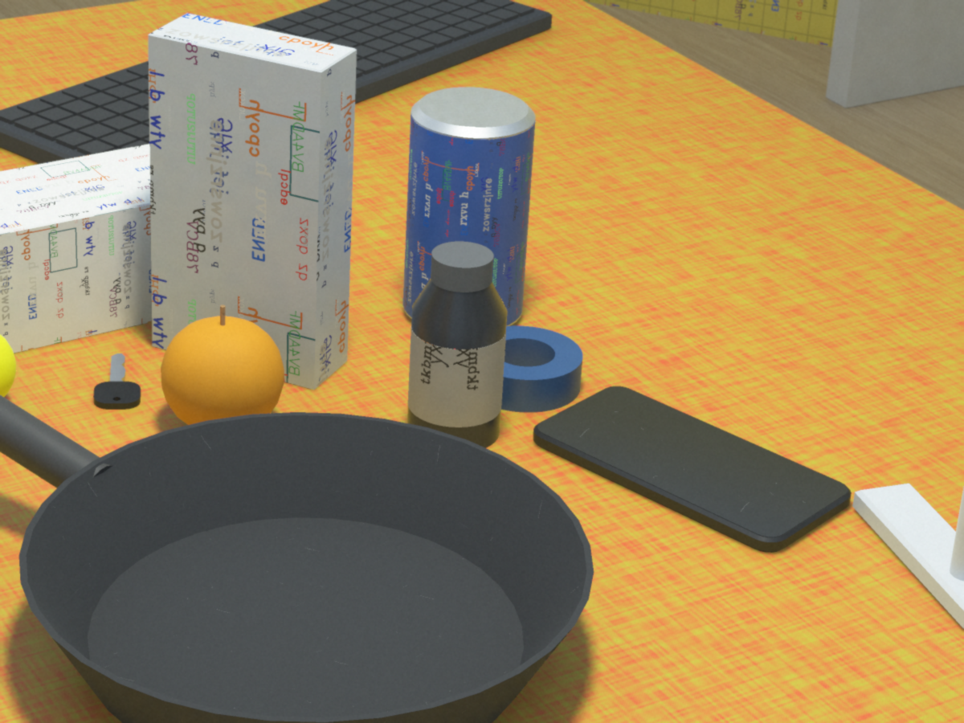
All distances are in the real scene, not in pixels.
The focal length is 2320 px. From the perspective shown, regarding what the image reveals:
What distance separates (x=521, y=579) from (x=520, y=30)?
731 millimetres

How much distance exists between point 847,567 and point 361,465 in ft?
0.754

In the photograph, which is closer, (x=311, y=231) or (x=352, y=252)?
(x=311, y=231)

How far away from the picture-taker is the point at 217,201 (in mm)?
1172

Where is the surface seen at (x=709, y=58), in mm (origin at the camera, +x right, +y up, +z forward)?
(385, 513, 3930)

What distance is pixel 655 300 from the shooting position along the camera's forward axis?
1.312 m

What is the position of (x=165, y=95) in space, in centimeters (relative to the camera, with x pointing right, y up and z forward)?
(-15.8, 13.2, 115.8)

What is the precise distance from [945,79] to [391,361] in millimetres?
2773

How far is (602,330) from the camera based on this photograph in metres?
1.274

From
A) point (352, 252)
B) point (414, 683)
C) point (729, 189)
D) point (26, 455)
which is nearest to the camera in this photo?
point (414, 683)

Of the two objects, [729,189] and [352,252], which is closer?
[352,252]

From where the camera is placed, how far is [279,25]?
163.3 centimetres

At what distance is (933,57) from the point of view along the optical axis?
3803 mm

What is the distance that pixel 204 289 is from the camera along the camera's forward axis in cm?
119.8

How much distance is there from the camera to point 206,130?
1.157 metres

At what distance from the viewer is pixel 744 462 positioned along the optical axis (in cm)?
113.7

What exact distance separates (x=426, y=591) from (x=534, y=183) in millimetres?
476
